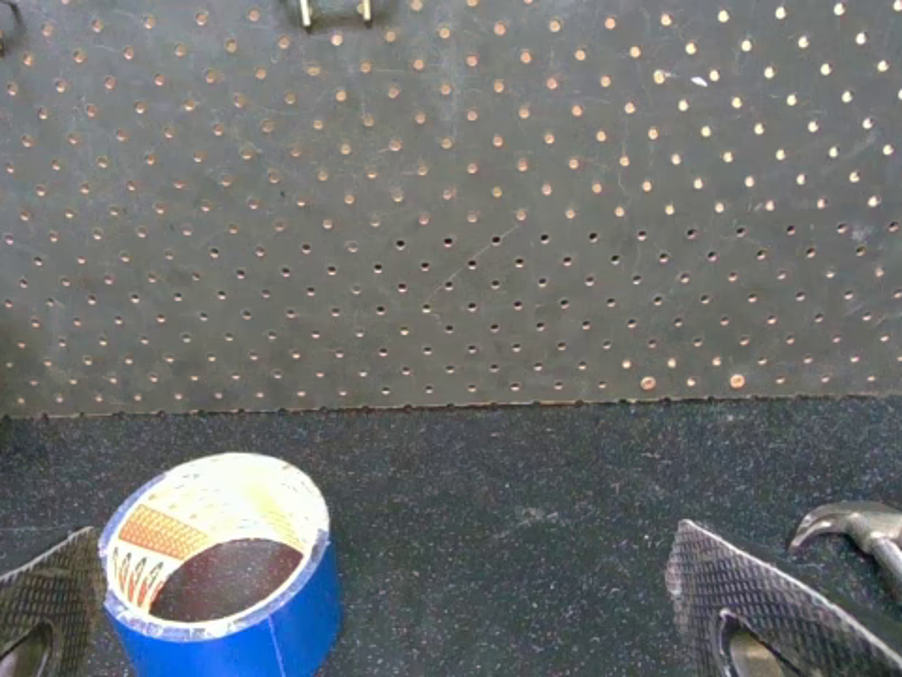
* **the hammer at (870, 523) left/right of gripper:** right
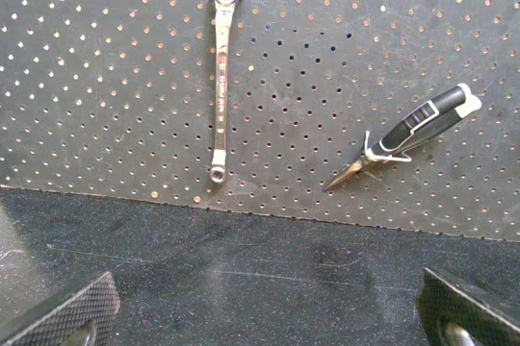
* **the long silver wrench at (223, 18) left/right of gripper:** left
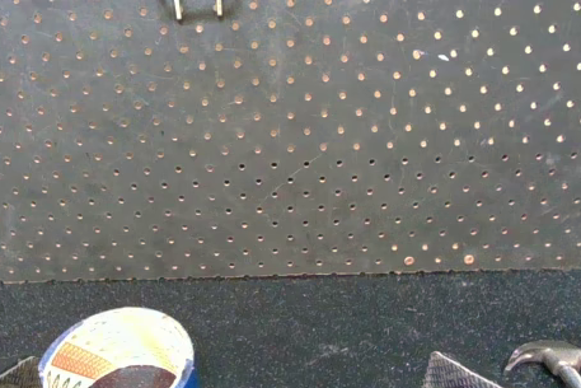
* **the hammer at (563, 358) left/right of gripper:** right
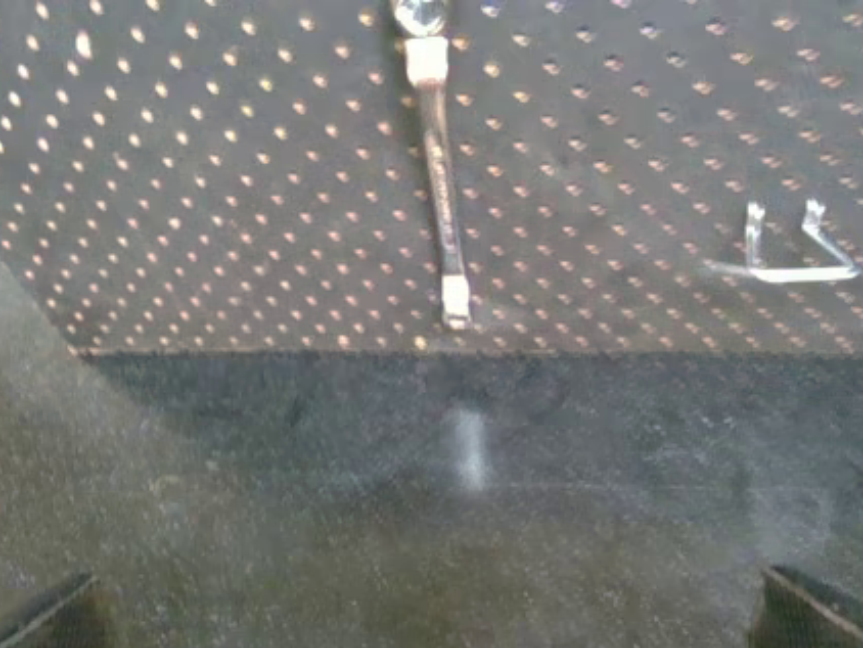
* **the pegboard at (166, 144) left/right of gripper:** left
